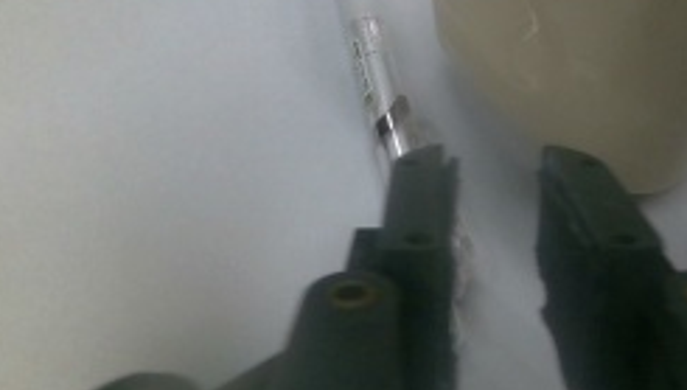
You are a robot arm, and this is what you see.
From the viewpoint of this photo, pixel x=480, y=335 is 0.135 metres away.
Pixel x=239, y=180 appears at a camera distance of 0.165 metres.
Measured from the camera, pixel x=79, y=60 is 0.196 metres away.
